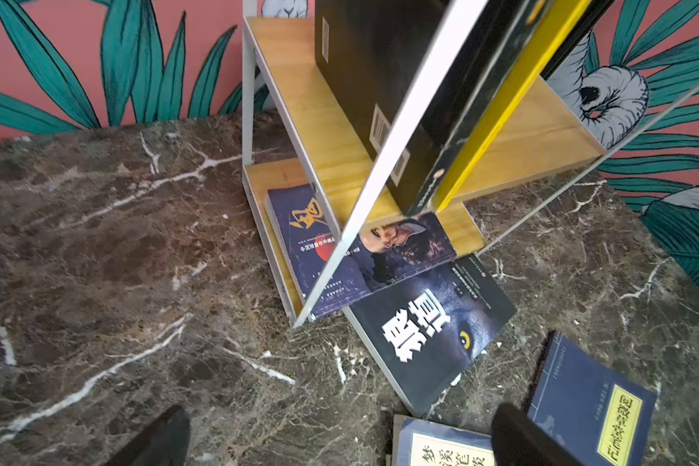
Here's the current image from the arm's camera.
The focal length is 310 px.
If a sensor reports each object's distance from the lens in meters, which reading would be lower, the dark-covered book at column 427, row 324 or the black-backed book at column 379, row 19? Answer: the black-backed book
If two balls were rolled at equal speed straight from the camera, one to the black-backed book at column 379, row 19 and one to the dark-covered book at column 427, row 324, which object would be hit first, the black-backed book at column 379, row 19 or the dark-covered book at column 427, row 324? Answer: the black-backed book
